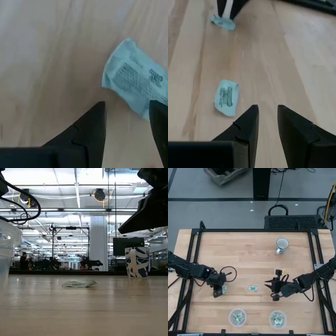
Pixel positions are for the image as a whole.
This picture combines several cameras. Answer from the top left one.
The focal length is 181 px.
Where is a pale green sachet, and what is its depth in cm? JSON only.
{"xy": [143, 85], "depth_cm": 11.7}
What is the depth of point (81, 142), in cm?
6.0
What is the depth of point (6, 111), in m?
0.099
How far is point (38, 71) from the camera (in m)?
0.100
